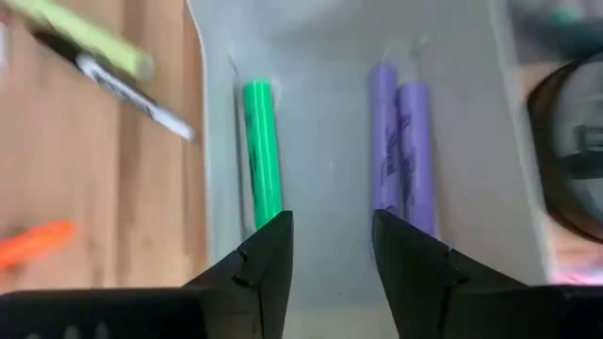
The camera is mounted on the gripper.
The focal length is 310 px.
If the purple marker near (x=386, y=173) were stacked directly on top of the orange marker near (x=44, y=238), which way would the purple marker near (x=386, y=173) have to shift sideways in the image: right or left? Left.
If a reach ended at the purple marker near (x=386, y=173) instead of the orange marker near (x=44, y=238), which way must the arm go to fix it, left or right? Left.
